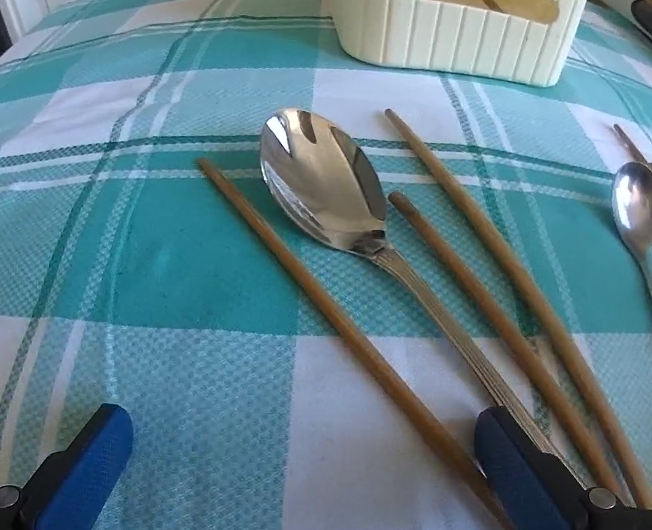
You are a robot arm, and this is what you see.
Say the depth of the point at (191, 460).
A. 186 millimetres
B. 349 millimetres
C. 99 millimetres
C.
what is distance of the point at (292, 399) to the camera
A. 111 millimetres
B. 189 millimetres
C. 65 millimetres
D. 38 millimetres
A.
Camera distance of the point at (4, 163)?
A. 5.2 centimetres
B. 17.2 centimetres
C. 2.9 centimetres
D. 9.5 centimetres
B.
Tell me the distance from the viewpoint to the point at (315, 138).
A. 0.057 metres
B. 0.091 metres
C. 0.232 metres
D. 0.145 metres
D.
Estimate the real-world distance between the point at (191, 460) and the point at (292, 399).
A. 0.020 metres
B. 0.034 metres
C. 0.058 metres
B.
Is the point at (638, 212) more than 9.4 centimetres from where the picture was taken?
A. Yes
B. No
A.
